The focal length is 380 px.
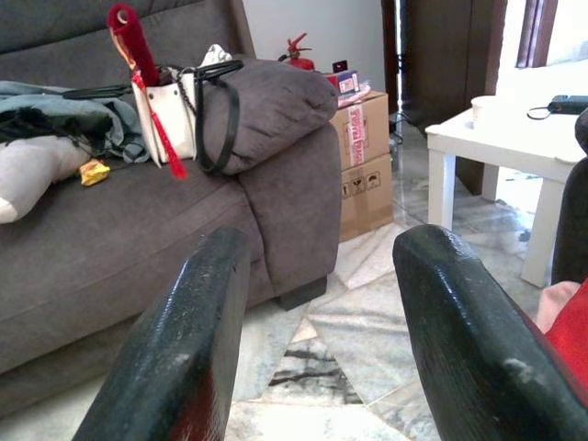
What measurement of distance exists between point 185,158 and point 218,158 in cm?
16.2

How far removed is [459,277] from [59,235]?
2.474ft

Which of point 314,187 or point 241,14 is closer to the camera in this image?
point 314,187

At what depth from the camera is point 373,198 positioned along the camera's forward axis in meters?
1.136

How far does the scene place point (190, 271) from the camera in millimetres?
72

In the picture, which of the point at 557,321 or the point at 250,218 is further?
the point at 250,218

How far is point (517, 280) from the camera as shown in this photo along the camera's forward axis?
36.46 inches

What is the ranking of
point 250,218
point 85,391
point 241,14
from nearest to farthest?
point 250,218, point 85,391, point 241,14

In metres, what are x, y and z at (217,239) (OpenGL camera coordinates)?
(-0.019, -0.004, -0.089)

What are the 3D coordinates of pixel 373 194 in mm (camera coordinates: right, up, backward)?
(229, 82, -1130)

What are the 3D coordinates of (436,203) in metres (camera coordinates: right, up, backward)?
(0.386, 0.049, -1.030)

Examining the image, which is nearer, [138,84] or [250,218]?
[138,84]

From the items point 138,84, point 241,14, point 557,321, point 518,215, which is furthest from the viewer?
point 241,14

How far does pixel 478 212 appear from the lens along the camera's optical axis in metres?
1.175

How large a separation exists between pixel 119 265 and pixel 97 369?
29.9 centimetres

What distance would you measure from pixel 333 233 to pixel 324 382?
1.087ft

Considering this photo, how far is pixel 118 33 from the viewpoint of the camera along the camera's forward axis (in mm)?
539

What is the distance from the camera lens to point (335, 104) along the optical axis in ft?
2.399

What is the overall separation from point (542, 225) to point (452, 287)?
92.1 centimetres

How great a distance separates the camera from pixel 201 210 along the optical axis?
0.709 m

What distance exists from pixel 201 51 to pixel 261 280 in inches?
26.28

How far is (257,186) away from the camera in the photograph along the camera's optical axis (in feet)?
2.467

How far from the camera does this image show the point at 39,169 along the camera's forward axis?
2.182ft
